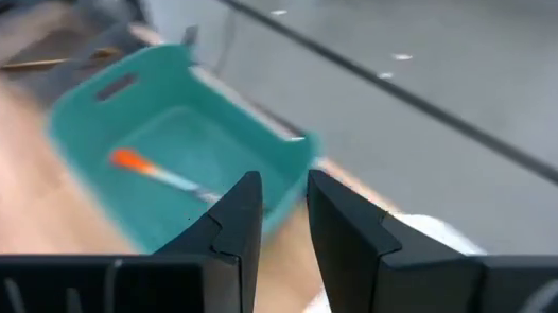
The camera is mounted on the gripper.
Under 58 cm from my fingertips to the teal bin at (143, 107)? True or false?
true
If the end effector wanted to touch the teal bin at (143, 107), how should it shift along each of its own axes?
12.6 cm left / 5.3 cm down / 24.1 cm forward
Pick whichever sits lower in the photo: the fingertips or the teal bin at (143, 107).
the fingertips
